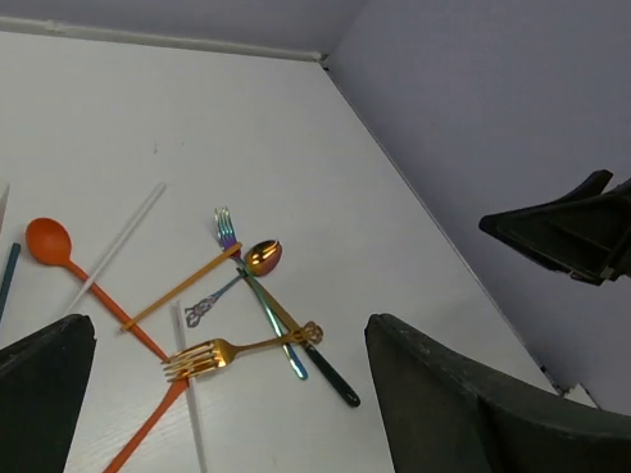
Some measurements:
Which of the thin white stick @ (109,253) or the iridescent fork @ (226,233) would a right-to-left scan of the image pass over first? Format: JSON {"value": "the iridescent fork"}
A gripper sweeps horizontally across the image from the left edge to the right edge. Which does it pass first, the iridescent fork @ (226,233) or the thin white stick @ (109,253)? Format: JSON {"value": "the thin white stick"}
